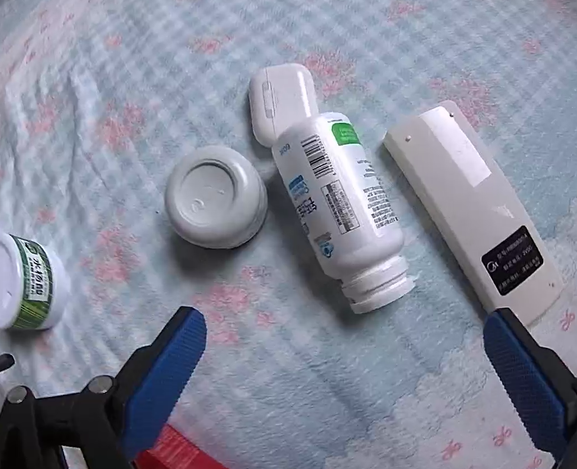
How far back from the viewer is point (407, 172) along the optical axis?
20.0 centimetres

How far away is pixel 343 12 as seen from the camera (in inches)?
9.05

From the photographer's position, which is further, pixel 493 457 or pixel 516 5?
pixel 516 5

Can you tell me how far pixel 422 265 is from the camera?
0.20 meters

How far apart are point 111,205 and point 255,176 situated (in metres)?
0.12

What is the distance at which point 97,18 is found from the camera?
0.27 m

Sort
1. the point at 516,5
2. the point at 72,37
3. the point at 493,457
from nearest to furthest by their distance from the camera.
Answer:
the point at 493,457
the point at 516,5
the point at 72,37

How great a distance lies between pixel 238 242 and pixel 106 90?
187 millimetres

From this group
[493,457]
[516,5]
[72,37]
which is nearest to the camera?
[493,457]

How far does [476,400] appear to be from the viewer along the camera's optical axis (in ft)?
0.59

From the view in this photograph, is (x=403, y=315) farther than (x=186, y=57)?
No

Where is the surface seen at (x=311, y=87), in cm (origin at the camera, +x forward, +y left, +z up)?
(21.0, -1.3, 9.6)

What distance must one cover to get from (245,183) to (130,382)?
11.9 centimetres

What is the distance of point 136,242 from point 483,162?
0.771 ft

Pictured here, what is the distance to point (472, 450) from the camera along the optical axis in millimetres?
174

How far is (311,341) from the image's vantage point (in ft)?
0.66

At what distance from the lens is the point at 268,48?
231 mm

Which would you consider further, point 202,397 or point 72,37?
point 72,37

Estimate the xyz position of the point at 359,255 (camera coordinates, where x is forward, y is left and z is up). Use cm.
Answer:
(16.7, -3.5, -1.0)

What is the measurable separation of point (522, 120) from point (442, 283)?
14.0cm

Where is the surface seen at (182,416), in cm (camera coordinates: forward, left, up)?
(20.1, 7.6, -12.2)

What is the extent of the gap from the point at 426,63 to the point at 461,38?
4.7cm

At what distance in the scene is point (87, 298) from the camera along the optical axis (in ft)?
0.72
